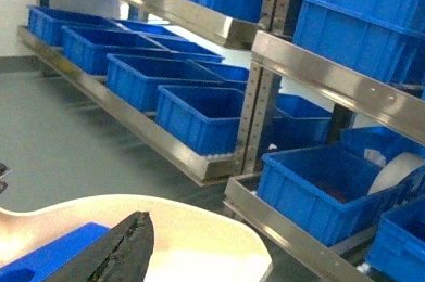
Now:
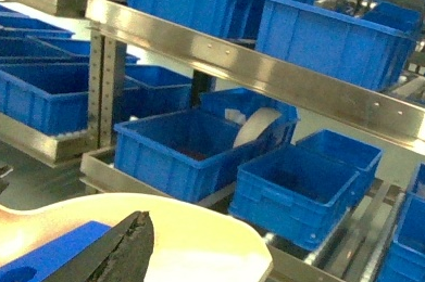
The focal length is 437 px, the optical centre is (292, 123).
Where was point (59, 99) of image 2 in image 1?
[214, 122]
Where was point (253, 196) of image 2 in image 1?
[395, 249]
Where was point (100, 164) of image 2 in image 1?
[243, 189]
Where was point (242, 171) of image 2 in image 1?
[385, 220]
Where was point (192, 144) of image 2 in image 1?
[328, 180]
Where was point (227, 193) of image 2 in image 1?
[363, 239]
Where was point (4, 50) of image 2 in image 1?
[168, 71]
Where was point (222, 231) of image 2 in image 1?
moved
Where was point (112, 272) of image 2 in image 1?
on the gripper
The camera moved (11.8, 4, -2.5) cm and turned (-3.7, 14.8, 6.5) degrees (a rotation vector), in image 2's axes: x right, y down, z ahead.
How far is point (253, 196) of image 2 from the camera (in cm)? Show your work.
In image 1: (395, 249)
Lens distortion: small
Corrected for the turn = (395, 249) rotated by (3.7, -14.8, -6.5) degrees = (291, 210)
Shift in x = 291 - 253 = 38 px
Pixels from centre = 291 - 292 = -1 px
Depth = (focal length * move right - pixels from centre * move ahead) / shift = (437 * 11.8 - (-1) * (-2.5)) / 38 = (5156.6 - 2.5) / 38 = 5154.1 / 38 = 135.6 cm
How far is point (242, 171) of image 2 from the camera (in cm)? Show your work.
In image 1: (385, 220)
Lens distortion: small
Corrected for the turn = (385, 220) rotated by (3.7, -14.8, -6.5) degrees = (279, 184)
Shift in x = 279 - 242 = 37 px
Pixels from centre = 279 - 292 = -13 px
Depth = (focal length * move right - pixels from centre * move ahead) / shift = (437 * 11.8 - (-13) * (-2.5)) / 37 = (5156.6 - 32.5) / 37 = 5124.1 / 37 = 138.5 cm
